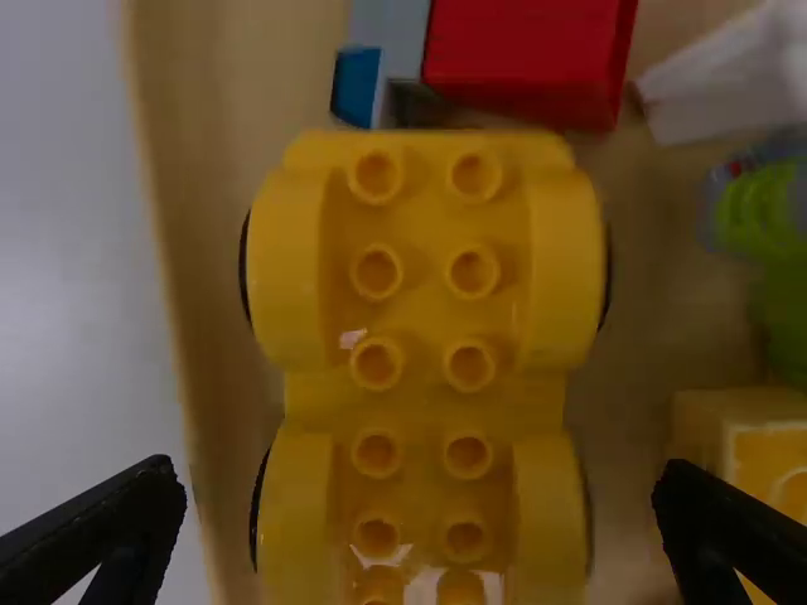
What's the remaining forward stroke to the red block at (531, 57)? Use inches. Roughly 0.6 in.
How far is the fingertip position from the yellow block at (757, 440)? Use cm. Roughly 6.3 cm.
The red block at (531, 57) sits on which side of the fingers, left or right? Right.
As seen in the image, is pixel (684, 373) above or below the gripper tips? Above.
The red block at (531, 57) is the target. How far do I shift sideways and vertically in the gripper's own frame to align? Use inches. Right: 0.7 in and up: 2.9 in.
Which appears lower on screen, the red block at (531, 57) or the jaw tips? The jaw tips.
